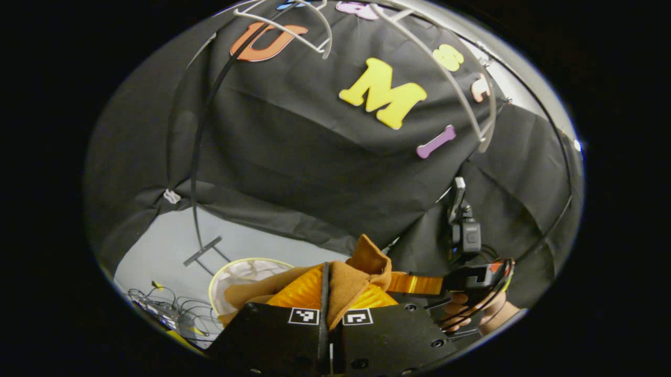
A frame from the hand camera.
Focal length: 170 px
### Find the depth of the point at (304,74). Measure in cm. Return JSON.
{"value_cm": 47.2}

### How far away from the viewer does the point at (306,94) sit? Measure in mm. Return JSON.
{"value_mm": 529}

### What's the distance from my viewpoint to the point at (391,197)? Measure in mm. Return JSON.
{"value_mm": 957}

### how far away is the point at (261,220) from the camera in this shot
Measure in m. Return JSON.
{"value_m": 1.010}

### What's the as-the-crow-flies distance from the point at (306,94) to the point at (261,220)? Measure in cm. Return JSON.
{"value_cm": 87.3}

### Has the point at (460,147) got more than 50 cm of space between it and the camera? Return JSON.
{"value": true}

